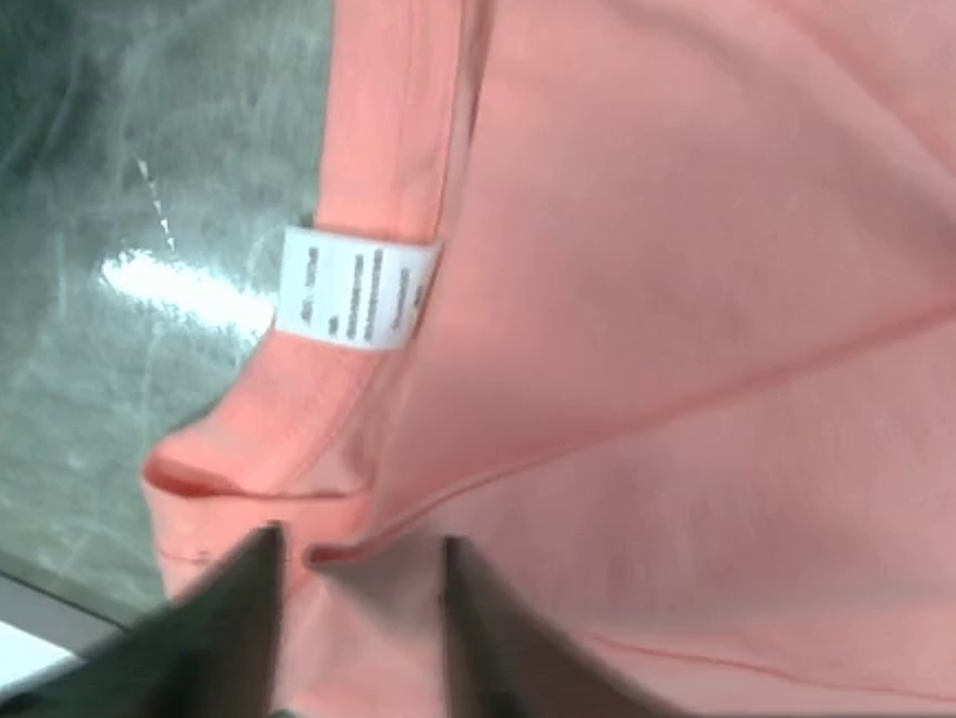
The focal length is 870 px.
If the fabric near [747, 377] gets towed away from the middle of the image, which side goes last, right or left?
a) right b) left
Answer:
b) left
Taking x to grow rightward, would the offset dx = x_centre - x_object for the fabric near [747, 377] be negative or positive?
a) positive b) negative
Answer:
b) negative
